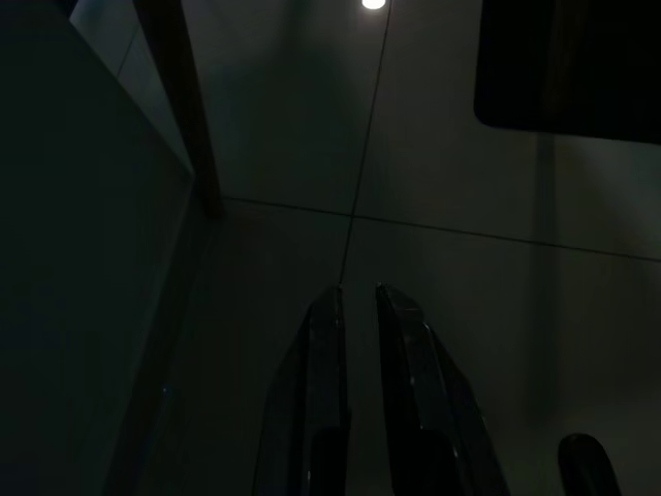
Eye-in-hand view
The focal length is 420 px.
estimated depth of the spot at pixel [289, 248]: 78.2 cm.
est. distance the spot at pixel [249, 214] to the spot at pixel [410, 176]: 32.4 cm.
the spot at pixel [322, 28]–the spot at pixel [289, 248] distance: 51.6 cm.
